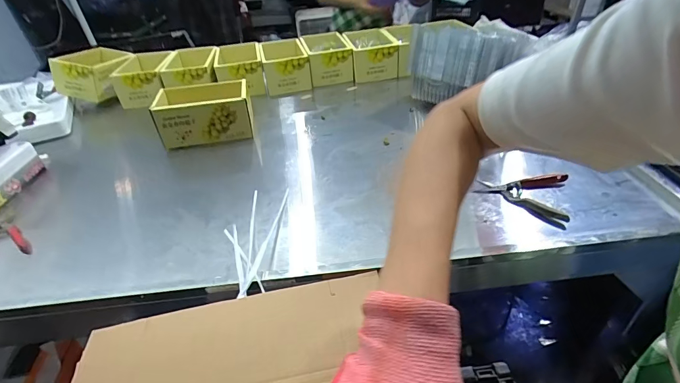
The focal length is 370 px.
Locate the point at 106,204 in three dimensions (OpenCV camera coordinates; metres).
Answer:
(-0.504, 0.028, 0.797)

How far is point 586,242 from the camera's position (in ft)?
1.912

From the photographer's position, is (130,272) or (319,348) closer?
(319,348)

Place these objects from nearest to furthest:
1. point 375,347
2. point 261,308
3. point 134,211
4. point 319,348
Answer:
point 375,347 → point 319,348 → point 261,308 → point 134,211

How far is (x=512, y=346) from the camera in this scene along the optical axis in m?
0.983

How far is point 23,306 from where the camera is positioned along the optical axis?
54.7 centimetres

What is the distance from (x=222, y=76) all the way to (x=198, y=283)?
0.862 metres

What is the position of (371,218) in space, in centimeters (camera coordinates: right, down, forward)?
(5.9, 4.9, 68.3)

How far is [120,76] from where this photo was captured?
114.2cm

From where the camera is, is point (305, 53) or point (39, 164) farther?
point (305, 53)

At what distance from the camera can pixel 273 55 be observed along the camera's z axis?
1200 mm

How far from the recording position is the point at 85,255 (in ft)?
2.132

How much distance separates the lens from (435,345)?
0.643 feet

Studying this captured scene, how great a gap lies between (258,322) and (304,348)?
0.058m

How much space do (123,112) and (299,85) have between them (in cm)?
61.6

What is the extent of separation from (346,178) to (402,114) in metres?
0.316

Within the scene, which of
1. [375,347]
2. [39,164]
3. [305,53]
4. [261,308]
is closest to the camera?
[375,347]

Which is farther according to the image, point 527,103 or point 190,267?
point 190,267

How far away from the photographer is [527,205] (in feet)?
2.186

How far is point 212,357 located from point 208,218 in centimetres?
40.7

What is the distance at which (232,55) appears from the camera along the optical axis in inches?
54.94

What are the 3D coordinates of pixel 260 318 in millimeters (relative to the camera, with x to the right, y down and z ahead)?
(-83, 133, 387)

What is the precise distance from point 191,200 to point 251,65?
1.938 feet
